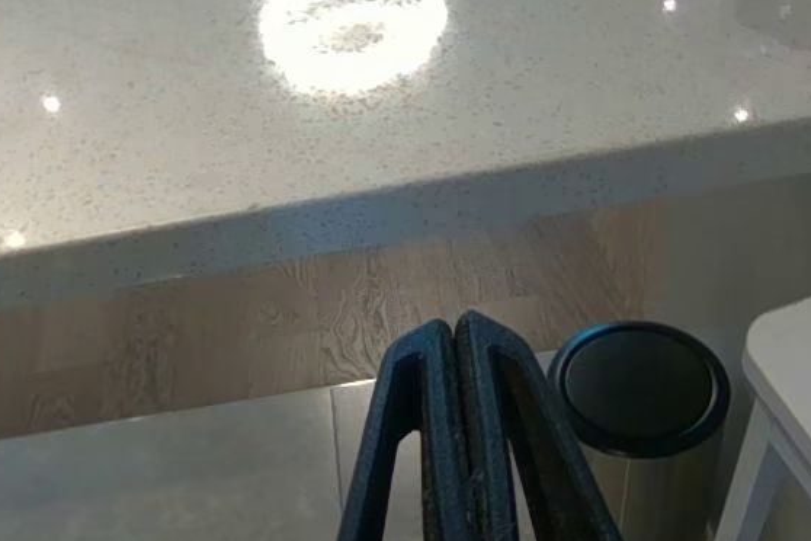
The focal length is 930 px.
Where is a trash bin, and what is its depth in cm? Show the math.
Pixel: (638, 377)
Endpoints: (613, 323), (706, 524)
Size in pixels = √((706 − 613)² + (524 − 323)²) = 221 px
Physical size ≈ 26.7 cm
Depth = focal length × physical size / size in pixels = 930 × 26.7 / 221 = 112.4 cm
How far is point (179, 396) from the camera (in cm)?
150.5
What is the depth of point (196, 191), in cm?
50.5
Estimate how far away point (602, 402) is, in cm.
104.6
